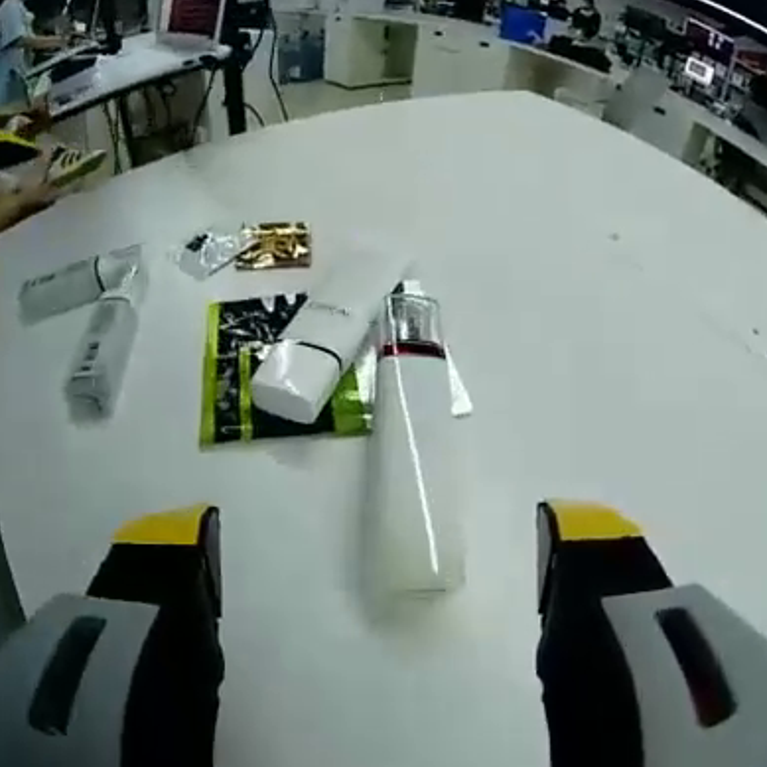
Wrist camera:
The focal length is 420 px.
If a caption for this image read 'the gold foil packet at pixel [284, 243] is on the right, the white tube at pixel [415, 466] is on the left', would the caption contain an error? yes
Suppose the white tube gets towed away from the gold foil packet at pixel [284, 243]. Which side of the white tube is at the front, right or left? right
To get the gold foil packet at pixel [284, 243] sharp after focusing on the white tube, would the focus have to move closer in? no
